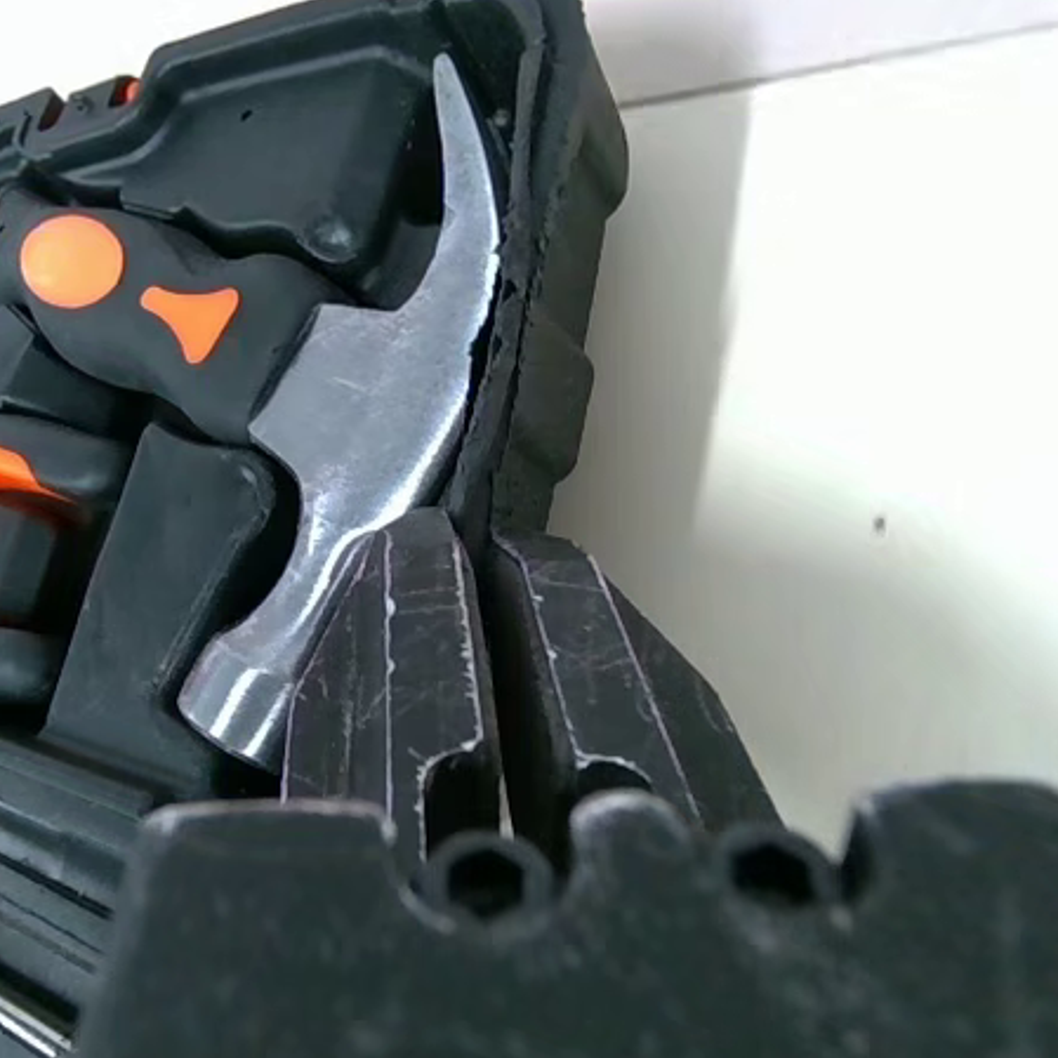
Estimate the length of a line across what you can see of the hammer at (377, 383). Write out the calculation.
True span ≈ 8.2 cm
Edges: (199, 732), (486, 172)
Span in pixels = √((486 − 199)² + (732 − 172)²) = 629 px
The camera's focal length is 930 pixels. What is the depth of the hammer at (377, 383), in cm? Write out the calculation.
Depth = focal length × true span / span in pixels = 930 × 8.2 / 629 = 12.1 cm
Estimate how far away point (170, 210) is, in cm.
16.6
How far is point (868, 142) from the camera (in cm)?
14.1
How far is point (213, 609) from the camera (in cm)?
12.5
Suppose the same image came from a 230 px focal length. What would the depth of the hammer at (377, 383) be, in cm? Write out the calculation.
Depth = focal length × true span / span in pixels = 230 × 8.2 / 629 = 3.0 cm
